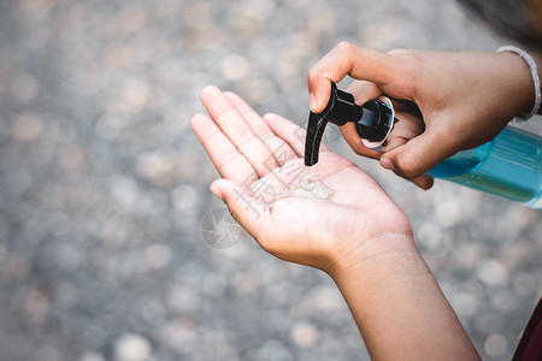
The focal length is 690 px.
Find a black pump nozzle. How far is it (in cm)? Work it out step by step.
Location: (346, 112)
Opposite edges: (307, 132), (392, 108)
Apparent size = sqrt((392 - 307)**2 + (132 - 108)**2) = 88 px
Physical size ~ 5.2 cm
Distance = focal length * physical size / apparent size = 690 * 5.2 / 88 = 40.8 cm
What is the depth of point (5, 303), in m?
0.578
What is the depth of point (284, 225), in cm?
41.4
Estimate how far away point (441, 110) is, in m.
0.422
